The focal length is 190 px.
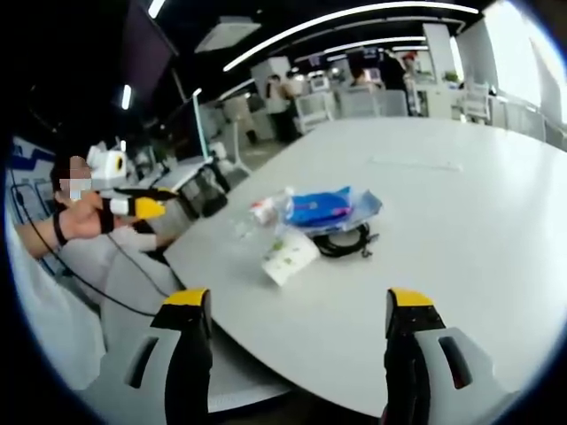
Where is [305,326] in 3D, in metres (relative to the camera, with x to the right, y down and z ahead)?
(0.017, 0.165, 0.224)

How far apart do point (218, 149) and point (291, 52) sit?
3037 millimetres

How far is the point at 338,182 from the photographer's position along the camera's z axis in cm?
48.9

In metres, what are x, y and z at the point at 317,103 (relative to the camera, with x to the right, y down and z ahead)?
(0.370, -1.552, 2.468)

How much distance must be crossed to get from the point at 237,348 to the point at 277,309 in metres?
0.093

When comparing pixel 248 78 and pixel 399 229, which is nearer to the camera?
pixel 399 229

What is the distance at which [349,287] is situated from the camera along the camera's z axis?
0.828 ft

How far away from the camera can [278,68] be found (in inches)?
126.09

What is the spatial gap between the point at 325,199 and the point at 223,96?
481.3 centimetres

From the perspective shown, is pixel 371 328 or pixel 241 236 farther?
pixel 241 236

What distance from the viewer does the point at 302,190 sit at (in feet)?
1.696

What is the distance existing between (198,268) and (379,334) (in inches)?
15.28

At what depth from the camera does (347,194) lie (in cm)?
35.7

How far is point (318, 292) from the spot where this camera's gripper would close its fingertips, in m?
0.156

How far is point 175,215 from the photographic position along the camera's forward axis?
161.9 cm

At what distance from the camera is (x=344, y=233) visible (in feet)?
1.122

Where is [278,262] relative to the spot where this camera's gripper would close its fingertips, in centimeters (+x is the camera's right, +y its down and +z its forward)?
(-3.2, 2.7, 14.6)

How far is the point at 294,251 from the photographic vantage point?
28.0 centimetres

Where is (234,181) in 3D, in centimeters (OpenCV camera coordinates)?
(-52.3, -23.1, 162.3)

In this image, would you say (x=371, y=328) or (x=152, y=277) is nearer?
(x=371, y=328)

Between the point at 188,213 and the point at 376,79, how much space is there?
134.55 inches

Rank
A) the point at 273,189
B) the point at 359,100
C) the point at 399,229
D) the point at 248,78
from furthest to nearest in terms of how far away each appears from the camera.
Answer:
1. the point at 248,78
2. the point at 359,100
3. the point at 273,189
4. the point at 399,229

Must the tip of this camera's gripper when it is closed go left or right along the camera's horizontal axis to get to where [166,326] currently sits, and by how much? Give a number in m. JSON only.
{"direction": "left", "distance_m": 0.070}

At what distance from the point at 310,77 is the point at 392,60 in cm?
164.6

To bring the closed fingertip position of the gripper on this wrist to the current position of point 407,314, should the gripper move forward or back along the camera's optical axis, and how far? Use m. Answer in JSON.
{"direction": "back", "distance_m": 0.060}

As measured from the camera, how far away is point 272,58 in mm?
3076

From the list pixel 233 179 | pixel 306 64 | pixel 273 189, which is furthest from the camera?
pixel 306 64
